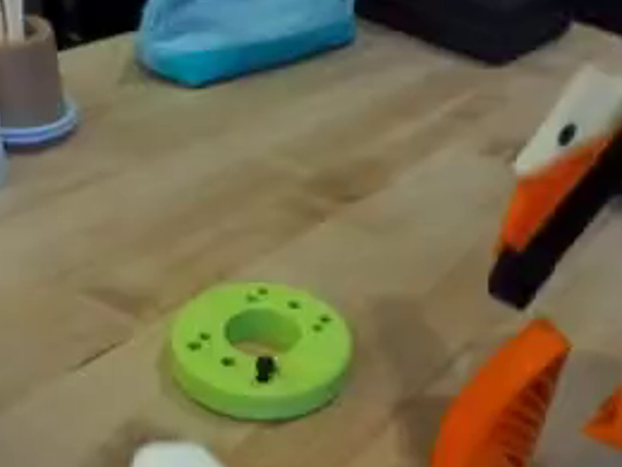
Determine whether the lime-green disc at (249, 317) or the blue pouch at (249, 5) is closer to the camera.
The lime-green disc, it seems.
need distance the blue pouch at (249, 5) to the lime-green disc at (249, 317)
Around 14.7 inches.
Could you tell me the width of the lime-green disc at (249, 317)?
3.4 inches wide.
